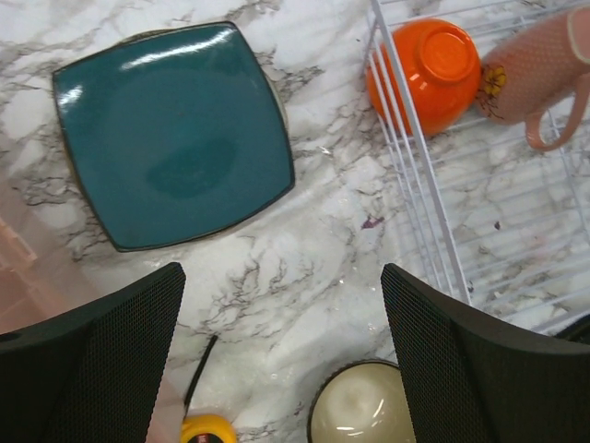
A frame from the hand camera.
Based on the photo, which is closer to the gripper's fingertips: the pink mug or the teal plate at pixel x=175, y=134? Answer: The teal plate.
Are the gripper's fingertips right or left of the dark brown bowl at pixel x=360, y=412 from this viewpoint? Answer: Left.
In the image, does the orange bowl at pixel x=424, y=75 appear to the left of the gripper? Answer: No.
